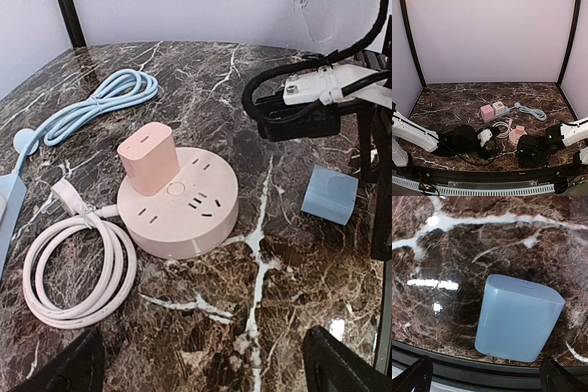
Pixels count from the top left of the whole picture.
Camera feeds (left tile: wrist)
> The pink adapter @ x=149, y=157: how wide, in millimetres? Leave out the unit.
43
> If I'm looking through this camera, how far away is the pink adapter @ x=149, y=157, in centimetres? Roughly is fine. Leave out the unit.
20
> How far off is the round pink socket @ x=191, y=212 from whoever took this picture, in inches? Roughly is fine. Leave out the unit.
8
